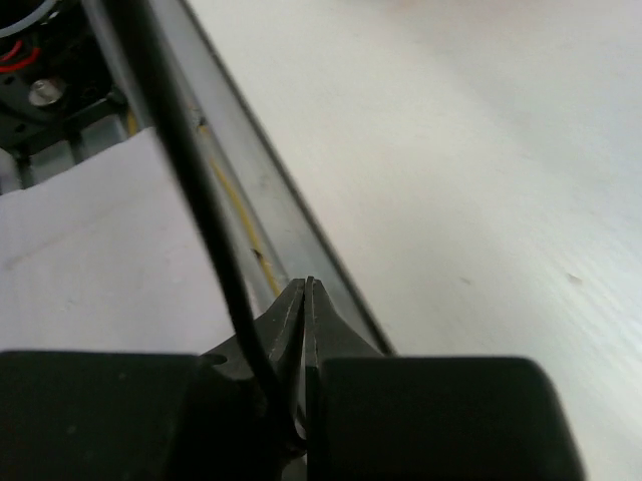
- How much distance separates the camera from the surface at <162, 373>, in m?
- ~0.033 m
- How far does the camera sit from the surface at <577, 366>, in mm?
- ~130 mm
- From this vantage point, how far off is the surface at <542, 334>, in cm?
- ~13.6 cm
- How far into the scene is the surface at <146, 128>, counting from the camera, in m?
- ~0.201 m
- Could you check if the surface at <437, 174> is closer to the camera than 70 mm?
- No
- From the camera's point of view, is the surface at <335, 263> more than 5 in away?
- Yes
